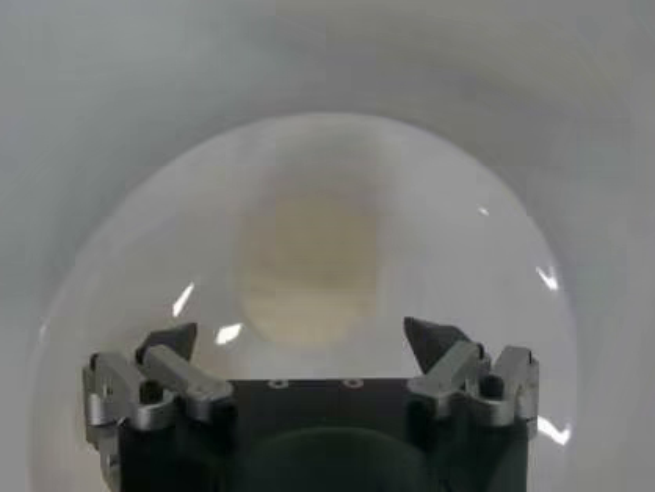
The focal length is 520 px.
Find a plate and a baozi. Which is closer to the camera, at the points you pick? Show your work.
Plate: pixel (90, 323), depth ≈ 25.7 cm
Baozi: pixel (315, 268), depth ≈ 28.8 cm
Depths: 25.7 < 28.8
Closer: plate
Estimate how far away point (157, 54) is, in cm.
27.0
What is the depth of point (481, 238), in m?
0.303
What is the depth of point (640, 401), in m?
0.353
